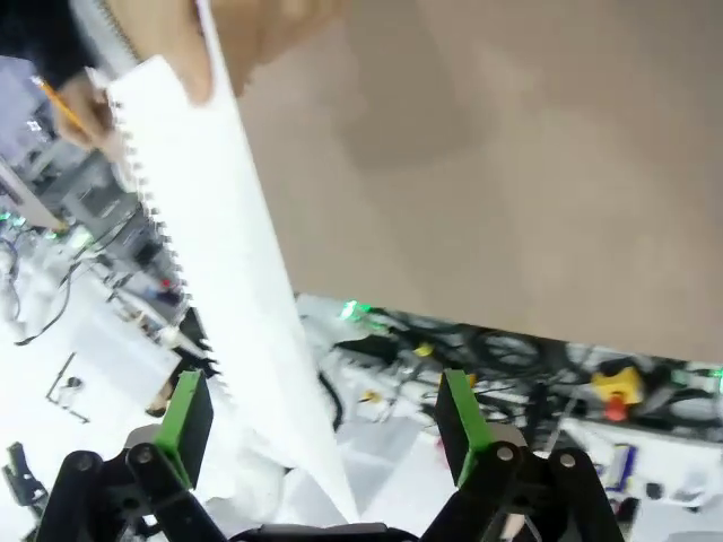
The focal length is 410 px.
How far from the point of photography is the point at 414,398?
1.102 meters

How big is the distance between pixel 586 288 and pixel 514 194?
12.0cm

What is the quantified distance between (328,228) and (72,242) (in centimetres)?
199.4

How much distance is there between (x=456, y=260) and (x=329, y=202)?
0.468 feet

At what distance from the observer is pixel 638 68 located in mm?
169

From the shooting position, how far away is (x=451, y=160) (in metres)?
0.301

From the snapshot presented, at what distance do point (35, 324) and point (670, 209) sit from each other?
2.430 meters

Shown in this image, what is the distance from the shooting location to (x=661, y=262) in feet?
0.867

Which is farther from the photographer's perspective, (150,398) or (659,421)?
(150,398)

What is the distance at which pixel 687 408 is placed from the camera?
0.606 meters

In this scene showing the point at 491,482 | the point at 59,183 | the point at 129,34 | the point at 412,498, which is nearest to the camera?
the point at 491,482

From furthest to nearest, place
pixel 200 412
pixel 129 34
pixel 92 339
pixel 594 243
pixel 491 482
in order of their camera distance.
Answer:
pixel 92 339
pixel 129 34
pixel 594 243
pixel 200 412
pixel 491 482

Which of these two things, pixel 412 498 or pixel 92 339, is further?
pixel 92 339

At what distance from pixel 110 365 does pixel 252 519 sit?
65.58 inches

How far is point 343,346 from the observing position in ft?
3.480

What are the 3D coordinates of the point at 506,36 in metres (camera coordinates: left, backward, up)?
(-0.084, -0.199, 0.142)

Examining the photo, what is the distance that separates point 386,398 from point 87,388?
1.830 meters

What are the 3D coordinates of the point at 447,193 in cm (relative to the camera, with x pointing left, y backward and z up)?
(-7.1, -33.1, 7.3)

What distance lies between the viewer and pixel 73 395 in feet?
6.202

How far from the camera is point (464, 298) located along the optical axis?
44.8cm

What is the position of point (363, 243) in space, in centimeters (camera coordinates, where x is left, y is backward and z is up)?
(-0.1, -45.5, 4.2)

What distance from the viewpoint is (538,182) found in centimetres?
27.5

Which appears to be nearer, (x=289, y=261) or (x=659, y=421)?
(x=289, y=261)
